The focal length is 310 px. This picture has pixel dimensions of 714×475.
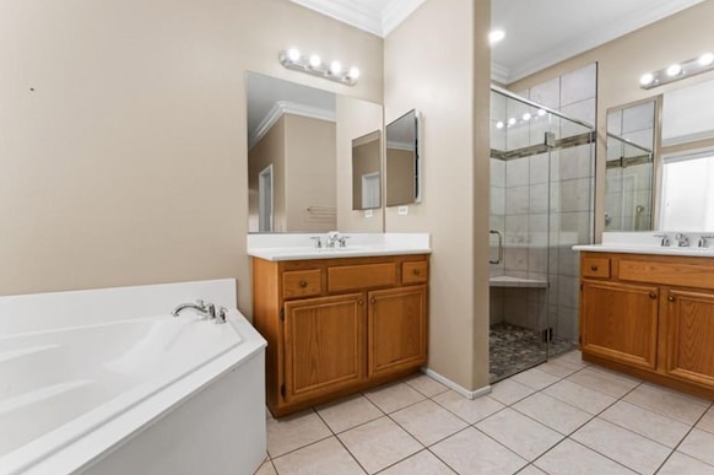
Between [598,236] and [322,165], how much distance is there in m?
2.33

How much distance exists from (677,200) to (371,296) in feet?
7.29

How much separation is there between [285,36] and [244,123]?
27.0 inches

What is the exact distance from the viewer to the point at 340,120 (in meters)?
2.36

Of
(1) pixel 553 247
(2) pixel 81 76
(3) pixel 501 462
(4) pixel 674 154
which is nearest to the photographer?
(3) pixel 501 462

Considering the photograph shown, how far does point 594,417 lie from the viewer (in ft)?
5.28

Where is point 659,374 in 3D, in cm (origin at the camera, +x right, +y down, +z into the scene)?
(189, 86, 188)

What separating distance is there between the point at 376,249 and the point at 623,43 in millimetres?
2549

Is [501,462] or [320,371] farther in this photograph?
[320,371]

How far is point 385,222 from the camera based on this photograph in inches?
99.1

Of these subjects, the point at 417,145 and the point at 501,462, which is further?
the point at 417,145

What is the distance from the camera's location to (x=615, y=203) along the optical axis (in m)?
2.42

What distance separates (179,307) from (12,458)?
95cm

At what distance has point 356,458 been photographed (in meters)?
1.37

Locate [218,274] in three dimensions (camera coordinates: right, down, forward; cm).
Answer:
(-83, 22, 194)

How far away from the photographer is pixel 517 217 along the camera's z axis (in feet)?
9.59

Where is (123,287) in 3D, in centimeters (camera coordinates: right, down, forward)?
(-122, 26, 170)

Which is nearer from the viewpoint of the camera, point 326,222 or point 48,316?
point 48,316

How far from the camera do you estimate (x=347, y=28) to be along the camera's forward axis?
7.75 ft

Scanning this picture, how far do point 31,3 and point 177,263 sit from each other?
136 cm

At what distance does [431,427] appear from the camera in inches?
61.9

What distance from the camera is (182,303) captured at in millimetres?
1808

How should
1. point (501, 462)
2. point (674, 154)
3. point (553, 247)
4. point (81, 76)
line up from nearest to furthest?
point (501, 462)
point (81, 76)
point (674, 154)
point (553, 247)
